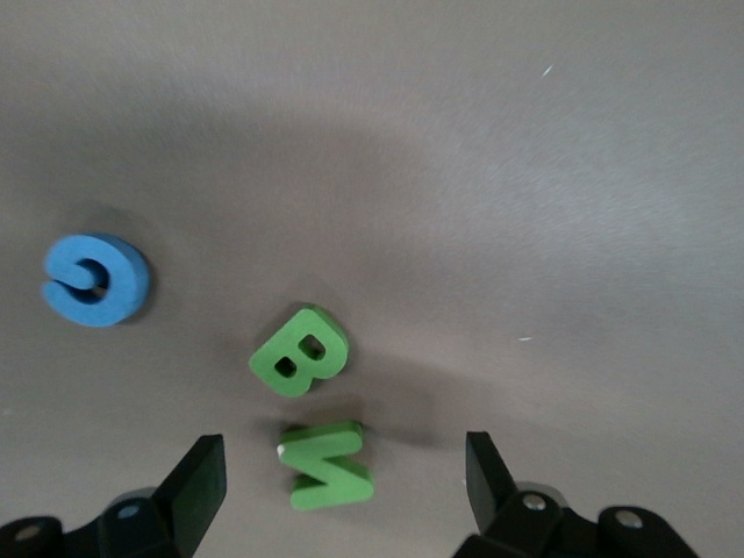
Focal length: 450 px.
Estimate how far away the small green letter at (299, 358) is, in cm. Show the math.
True size ≈ 3.1 cm
Edges: (270, 387), (336, 324)
Size in pixels = √((336 - 270)² + (387 - 324)²) = 91 px
Distance = focal length · true size / size in pixels = 450 · 3.1 / 91 = 15.3 cm
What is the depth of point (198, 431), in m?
0.167
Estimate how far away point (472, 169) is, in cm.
14.5
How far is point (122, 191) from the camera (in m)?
0.147
